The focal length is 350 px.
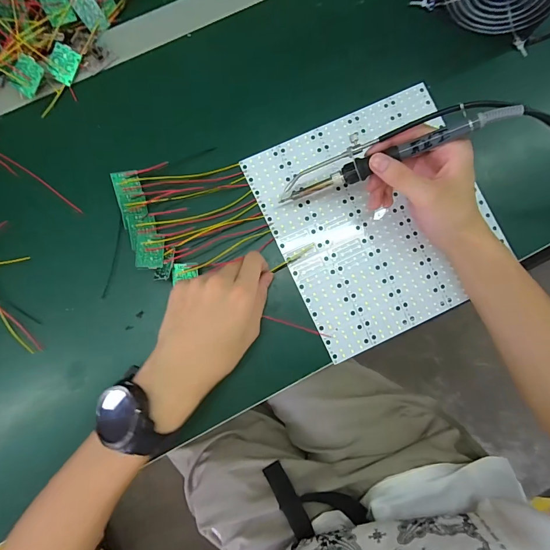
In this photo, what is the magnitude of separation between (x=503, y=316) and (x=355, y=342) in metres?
0.14

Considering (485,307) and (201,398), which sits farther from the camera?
(485,307)

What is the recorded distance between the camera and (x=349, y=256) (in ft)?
1.22

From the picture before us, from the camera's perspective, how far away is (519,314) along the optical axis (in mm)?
327

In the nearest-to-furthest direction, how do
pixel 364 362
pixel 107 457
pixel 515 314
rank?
pixel 107 457 < pixel 515 314 < pixel 364 362

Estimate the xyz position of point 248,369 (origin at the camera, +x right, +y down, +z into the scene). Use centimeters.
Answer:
(-2.8, 9.8, 36.0)

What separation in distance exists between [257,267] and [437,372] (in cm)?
101.3

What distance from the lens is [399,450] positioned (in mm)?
458

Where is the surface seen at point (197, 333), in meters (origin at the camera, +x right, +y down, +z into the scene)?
(-0.064, 0.049, 0.287)

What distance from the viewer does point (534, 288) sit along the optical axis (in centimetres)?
32.3

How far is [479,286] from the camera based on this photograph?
1.131ft

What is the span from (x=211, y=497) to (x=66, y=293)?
1.099ft

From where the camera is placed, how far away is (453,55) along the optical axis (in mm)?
397

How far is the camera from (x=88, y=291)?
356 mm

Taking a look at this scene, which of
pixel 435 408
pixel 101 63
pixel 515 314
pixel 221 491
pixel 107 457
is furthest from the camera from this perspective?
pixel 435 408

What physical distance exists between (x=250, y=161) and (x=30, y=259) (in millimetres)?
249

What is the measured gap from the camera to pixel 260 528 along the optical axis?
1.440ft

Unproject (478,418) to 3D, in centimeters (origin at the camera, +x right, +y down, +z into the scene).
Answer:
(70.4, 49.6, 119.8)

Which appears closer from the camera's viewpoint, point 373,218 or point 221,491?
point 373,218

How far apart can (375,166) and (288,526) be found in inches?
17.07

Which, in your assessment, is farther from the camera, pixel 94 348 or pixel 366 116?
pixel 366 116

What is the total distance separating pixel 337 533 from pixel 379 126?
449mm

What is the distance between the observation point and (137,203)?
356 mm
